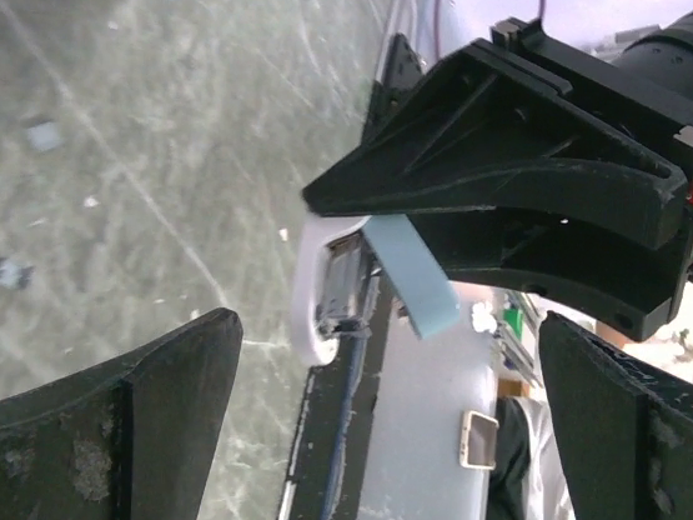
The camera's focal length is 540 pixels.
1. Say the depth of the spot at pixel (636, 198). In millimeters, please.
Approximately 134 mm.
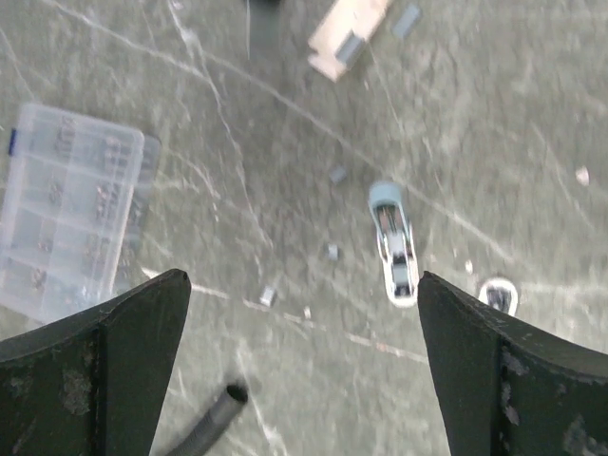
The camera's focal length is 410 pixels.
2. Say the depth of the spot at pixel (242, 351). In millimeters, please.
Approximately 385 mm.
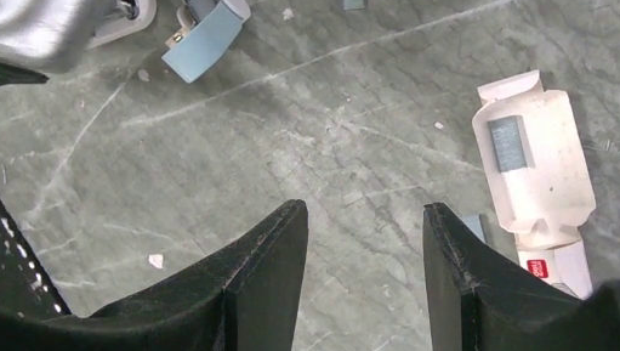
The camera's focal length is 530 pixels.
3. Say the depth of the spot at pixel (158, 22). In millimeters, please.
Approximately 308 mm.
